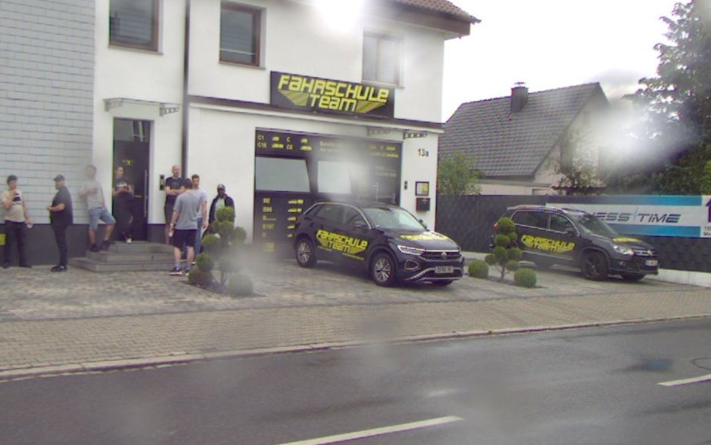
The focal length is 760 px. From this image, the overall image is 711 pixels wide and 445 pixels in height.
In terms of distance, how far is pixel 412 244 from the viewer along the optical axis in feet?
49.4

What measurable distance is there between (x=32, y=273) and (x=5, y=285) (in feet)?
4.94

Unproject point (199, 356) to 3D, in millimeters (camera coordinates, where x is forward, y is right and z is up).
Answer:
(8242, -1729, -1420)

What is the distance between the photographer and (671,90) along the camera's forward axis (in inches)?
910

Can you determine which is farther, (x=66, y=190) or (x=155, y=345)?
(x=66, y=190)

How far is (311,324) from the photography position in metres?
10.3

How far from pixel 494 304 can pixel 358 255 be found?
3.24 metres

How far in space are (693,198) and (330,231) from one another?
33.1 ft

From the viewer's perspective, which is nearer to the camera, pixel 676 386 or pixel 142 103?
pixel 676 386

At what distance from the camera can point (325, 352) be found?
877 centimetres

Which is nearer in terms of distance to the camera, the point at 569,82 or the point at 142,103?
the point at 142,103

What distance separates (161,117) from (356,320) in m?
8.08

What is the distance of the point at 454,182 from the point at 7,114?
755 inches

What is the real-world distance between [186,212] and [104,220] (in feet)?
7.41

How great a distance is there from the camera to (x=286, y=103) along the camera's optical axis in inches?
735

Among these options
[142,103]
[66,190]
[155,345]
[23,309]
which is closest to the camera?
[155,345]

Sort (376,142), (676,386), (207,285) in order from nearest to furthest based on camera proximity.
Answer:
(676,386) < (207,285) < (376,142)

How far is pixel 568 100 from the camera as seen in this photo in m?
41.5

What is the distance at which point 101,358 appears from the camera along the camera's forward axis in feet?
25.2

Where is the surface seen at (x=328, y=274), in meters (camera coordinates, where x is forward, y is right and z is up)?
(15.52, -0.59, -1.01)

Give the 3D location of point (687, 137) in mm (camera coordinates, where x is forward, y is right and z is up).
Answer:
(22246, 8776, 2203)

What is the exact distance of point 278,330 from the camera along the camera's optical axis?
32.1 feet

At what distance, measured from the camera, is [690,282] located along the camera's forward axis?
773 inches
